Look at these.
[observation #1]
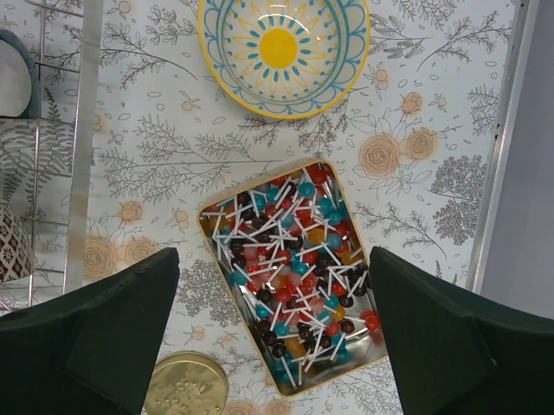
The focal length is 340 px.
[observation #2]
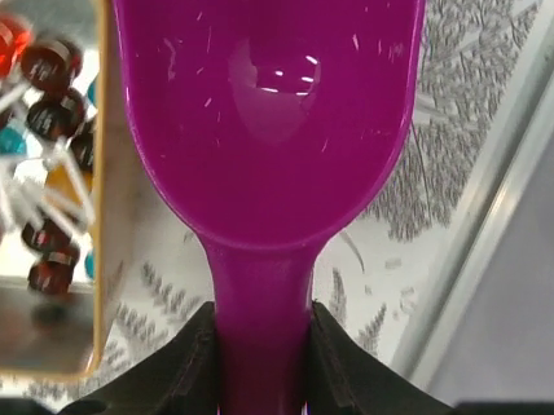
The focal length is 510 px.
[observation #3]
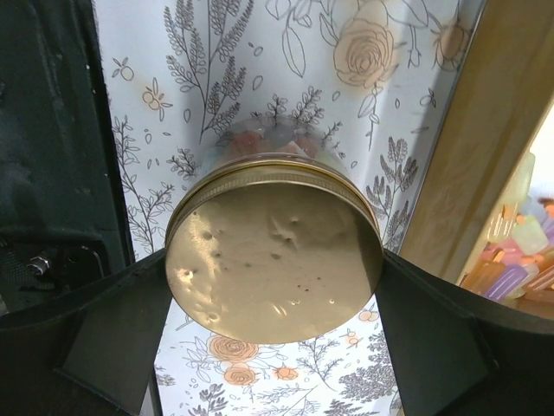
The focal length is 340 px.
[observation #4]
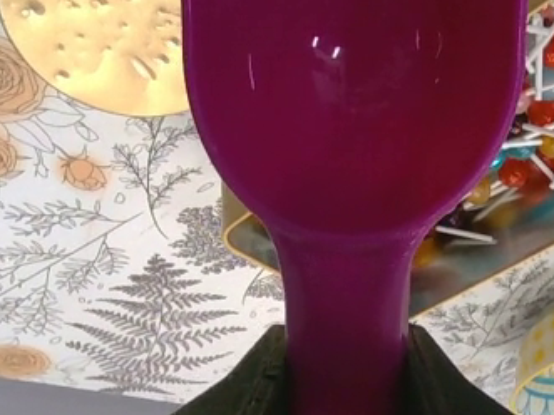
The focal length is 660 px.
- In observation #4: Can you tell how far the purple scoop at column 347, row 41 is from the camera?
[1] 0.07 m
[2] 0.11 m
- [2]
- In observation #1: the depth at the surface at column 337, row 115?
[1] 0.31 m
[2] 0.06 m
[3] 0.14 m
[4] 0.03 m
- [1]
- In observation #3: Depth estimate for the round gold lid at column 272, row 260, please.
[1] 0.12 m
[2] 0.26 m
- [1]
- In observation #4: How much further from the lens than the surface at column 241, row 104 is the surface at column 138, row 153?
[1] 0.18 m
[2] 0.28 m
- [1]
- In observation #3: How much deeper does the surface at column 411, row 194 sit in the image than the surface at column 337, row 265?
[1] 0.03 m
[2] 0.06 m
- [2]
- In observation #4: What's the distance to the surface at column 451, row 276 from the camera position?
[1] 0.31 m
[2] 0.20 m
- [1]
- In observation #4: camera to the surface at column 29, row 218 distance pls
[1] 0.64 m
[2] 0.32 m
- [2]
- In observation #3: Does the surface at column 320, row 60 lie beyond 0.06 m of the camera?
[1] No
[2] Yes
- [2]
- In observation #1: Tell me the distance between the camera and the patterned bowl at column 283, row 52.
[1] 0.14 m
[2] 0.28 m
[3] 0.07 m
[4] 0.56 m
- [2]
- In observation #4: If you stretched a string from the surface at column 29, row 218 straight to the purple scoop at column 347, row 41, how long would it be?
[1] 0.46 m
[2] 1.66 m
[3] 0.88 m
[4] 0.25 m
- [4]
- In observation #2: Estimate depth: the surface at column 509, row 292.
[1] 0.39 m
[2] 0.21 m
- [2]
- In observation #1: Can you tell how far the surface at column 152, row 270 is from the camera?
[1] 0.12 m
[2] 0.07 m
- [1]
